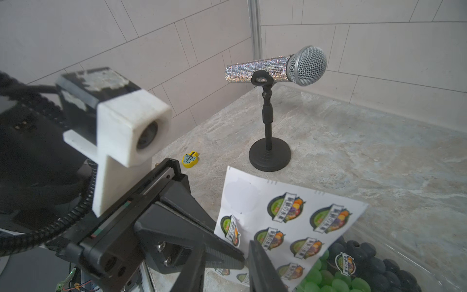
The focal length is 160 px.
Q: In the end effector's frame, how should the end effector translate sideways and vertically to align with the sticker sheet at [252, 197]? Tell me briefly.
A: The gripper should go 15 millimeters right and 23 millimeters up.
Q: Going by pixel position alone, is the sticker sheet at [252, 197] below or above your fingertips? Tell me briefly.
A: The sticker sheet at [252, 197] appears above the fingertips in the photo.
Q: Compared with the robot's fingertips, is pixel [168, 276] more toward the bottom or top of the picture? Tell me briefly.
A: Pixel [168, 276] is closer to the bottom edge than the robot's fingertips.
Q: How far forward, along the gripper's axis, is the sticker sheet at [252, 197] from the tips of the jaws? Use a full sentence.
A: The approach-axis offset between the TCP and the sticker sheet at [252, 197] is 14 millimeters.
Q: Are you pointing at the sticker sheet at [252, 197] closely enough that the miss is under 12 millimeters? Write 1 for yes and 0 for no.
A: 0
